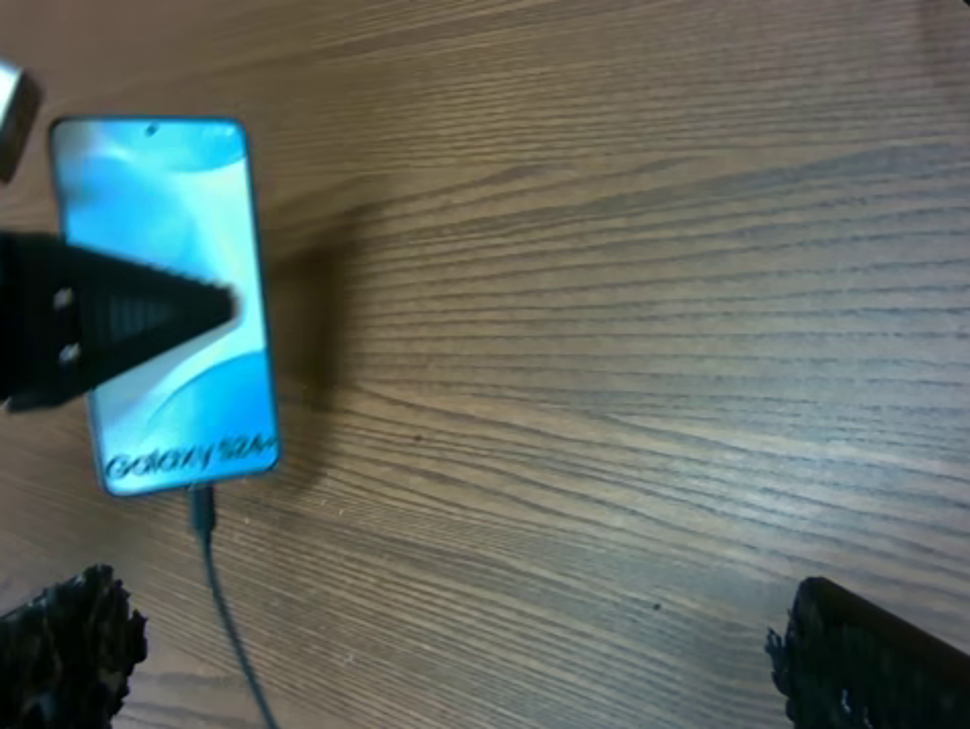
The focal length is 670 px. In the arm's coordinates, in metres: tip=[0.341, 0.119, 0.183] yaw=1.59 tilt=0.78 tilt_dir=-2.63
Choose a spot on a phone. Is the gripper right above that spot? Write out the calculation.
Phone: at (150, 173)
Where the gripper would land: (676, 558)
Gap right in the picture: about -0.184 m
Gap up in the picture: about 0.155 m
Picture right, in the arm's axes = (cos(yaw), sin(yaw)) = (cos(1.59), sin(1.59)) = (-0.019, 1.000)
Picture up, in the arm's axes = (-sin(yaw), cos(yaw)) = (-1.000, -0.019)
Move = gap right * picture right + gap up * picture up = -0.184 * (-0.019, 1.000) + 0.155 * (-1.000, -0.019) = (-0.152, -0.187) m
Target = tip + move = (0.341, 0.119) + (-0.152, -0.187) = (0.189, -0.068) m
Distance to move = sqrt((-0.152)^2 + (-0.187)^2) = 0.241 m
Lined up (within 0.02 m)? 0.241 >= 0.02, so no
